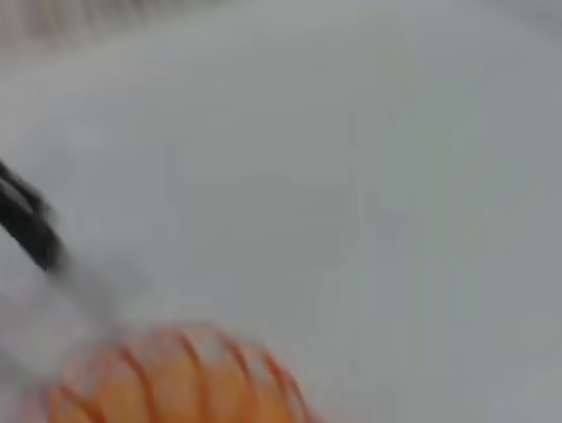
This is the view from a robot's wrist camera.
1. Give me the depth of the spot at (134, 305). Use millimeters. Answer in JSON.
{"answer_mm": 558}
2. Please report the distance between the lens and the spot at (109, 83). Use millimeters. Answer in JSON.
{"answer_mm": 790}
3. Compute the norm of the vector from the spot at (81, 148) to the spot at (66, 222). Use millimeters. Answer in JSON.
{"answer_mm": 89}
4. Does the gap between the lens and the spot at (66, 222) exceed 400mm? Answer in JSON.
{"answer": true}
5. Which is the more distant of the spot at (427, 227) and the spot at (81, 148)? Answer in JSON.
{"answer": "spot at (81, 148)"}
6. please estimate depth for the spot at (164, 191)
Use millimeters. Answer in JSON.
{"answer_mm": 649}
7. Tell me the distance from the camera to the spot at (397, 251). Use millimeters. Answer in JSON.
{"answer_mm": 557}
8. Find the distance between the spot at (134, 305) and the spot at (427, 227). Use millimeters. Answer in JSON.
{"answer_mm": 164}
